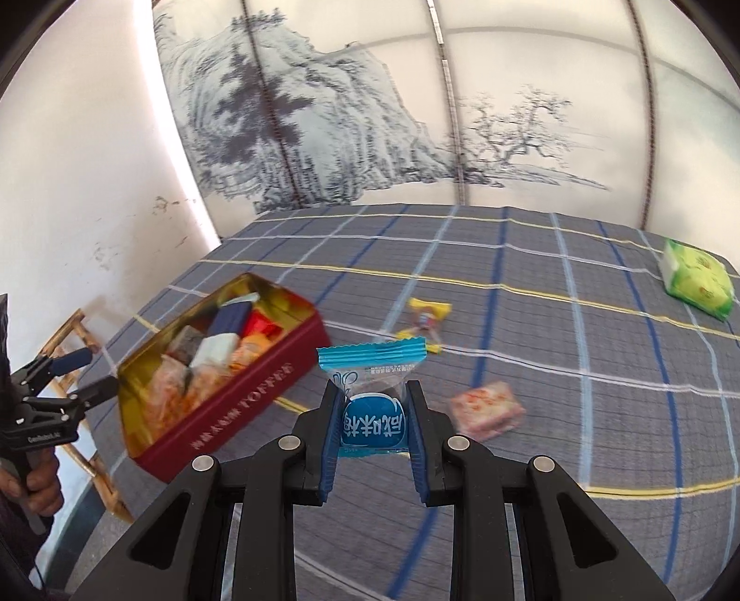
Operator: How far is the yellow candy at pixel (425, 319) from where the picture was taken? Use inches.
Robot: 10.5 in
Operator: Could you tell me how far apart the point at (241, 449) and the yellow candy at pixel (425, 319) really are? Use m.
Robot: 0.207 m
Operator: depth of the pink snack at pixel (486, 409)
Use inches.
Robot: 7.0 in
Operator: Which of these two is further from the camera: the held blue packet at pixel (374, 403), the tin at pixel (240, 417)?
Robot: the tin
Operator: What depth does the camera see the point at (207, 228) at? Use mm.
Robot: 1080 mm
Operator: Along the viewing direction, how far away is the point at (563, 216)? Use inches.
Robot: 18.0 in
